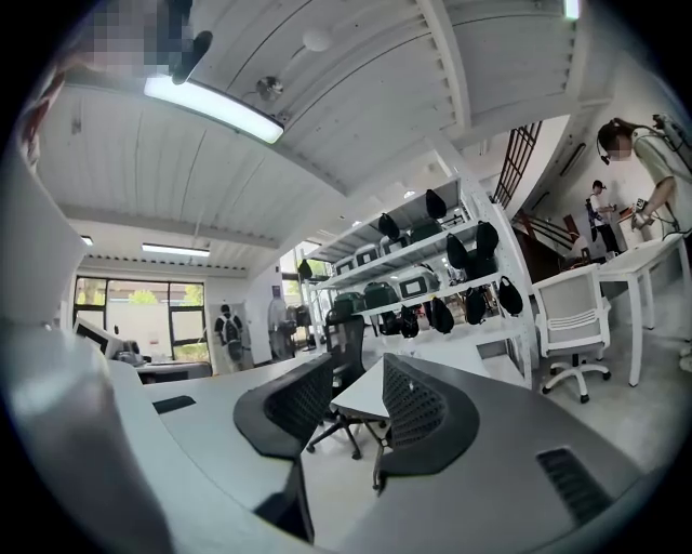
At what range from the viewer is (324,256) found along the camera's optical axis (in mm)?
2170

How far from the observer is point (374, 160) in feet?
6.52

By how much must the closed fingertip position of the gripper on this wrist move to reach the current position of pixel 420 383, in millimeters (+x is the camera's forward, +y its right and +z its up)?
(-41, 38, 3)

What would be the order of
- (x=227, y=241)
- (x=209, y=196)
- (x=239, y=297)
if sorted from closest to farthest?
(x=209, y=196), (x=227, y=241), (x=239, y=297)

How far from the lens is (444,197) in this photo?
1363 millimetres

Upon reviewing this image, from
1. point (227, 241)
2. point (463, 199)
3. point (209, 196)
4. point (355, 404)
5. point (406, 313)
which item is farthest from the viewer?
point (227, 241)

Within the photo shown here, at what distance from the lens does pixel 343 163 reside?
6.385 ft

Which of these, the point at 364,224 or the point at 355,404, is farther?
the point at 364,224

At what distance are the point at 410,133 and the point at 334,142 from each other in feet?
3.15

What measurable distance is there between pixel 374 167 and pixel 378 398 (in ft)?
8.47

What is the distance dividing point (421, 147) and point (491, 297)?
3004 mm

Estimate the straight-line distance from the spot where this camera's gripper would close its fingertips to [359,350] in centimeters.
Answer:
131.6

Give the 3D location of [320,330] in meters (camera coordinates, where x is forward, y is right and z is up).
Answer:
(1.914, -0.401, -0.660)

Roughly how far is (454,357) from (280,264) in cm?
547.2

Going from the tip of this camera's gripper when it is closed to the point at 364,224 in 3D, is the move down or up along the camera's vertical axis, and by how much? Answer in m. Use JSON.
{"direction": "up", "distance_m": 0.568}

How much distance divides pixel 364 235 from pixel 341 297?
2.452ft

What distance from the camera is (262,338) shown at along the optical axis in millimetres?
4092

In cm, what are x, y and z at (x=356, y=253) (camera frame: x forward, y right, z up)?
(175.2, 2.9, 24.3)

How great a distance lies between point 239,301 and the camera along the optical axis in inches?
157.43

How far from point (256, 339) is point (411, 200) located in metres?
4.79

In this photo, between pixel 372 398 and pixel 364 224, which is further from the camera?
pixel 364 224

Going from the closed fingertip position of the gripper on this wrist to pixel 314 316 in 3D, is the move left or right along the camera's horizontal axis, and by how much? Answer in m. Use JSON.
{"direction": "left", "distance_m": 0.467}

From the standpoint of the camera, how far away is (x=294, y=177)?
2.00 metres

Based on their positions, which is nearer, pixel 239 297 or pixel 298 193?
pixel 298 193

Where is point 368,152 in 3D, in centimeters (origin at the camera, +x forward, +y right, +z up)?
(183.3, 18.9, 162.0)

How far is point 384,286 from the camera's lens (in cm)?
157.0

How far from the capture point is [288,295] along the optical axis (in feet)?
16.49
